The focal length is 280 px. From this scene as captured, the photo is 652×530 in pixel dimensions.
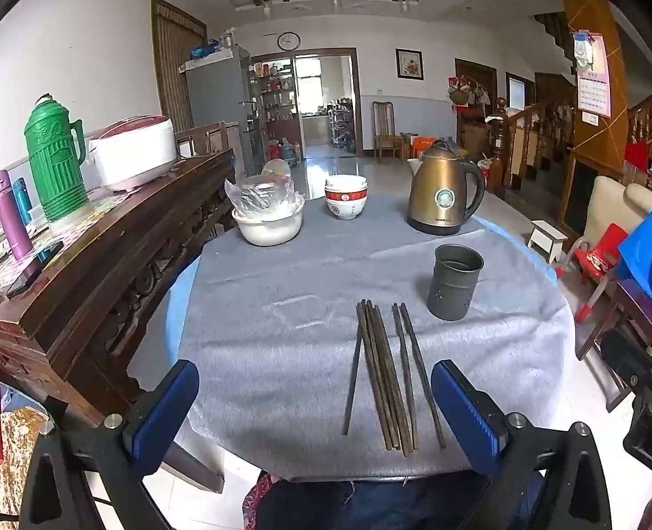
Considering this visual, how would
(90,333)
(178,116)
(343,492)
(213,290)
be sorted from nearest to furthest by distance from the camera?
(343,492) → (90,333) → (213,290) → (178,116)

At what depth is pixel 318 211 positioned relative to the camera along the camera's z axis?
32.71 inches

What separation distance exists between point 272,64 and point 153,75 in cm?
265.5

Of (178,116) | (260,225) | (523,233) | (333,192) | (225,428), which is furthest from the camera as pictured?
(178,116)

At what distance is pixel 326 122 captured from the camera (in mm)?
4600

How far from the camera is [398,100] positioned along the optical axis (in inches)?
158.88

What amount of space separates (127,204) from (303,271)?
0.405 metres

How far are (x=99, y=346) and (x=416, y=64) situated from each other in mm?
5305

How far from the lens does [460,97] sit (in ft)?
12.820

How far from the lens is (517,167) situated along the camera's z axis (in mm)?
2614

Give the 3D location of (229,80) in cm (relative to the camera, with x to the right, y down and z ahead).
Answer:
(-98.0, -198.1, 230.4)

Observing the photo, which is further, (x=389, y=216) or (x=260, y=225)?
(x=389, y=216)

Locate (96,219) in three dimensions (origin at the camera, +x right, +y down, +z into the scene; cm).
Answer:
(-46.1, -10.4, 40.8)

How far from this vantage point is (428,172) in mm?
615

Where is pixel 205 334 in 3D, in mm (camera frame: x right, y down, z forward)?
(-199, 113, 413)

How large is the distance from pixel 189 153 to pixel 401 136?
12.432 feet

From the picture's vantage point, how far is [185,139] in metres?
1.467

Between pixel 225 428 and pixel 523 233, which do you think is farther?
pixel 523 233

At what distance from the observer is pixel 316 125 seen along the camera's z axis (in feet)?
15.119

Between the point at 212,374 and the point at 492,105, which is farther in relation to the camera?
the point at 492,105

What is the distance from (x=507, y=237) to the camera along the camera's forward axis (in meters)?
0.619

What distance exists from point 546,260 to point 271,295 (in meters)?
2.109

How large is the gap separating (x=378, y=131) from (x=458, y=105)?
170.5 cm
